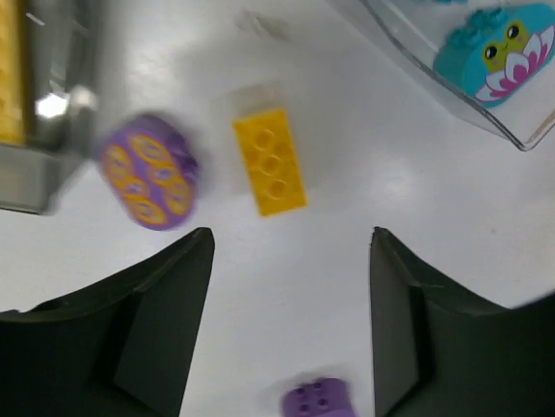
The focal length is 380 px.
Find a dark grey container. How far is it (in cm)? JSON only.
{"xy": [53, 105], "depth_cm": 21.3}
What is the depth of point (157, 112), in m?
0.22
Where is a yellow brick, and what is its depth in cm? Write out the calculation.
Pixel: (267, 164)
Opposite edges: (257, 113), (284, 212)
Size in pixels = sqrt((284 - 257)**2 + (212 - 113)**2) = 103 px
Actual size ~ 6.2 cm
Distance from the camera = focal length * actual size / size in pixels = 380 * 6.2 / 103 = 22.9 cm
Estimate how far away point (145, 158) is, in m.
0.20
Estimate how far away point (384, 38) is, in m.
0.23
